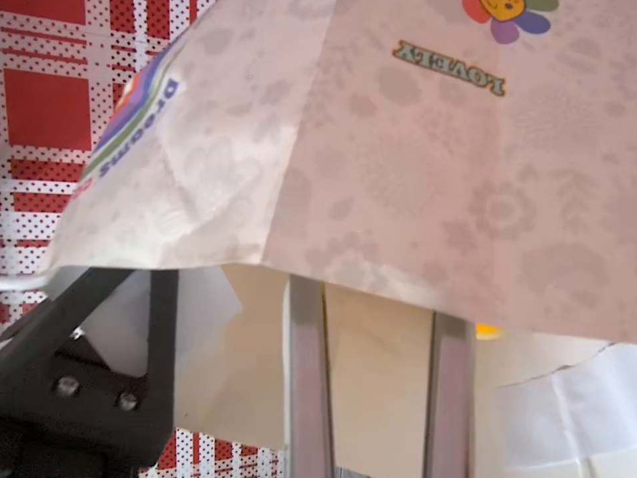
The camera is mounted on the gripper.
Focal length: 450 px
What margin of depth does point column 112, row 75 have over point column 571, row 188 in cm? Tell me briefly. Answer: 41.4 cm.
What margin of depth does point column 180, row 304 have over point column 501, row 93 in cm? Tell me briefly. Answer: 8.3 cm.
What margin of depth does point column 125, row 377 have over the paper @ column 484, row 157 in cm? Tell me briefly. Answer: 8.6 cm.
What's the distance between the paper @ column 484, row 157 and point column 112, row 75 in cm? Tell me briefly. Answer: The distance is about 50.0 cm.
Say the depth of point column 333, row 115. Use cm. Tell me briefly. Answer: Maybe 10.1 cm.
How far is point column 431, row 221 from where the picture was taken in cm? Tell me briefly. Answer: About 9.0 cm from the camera.
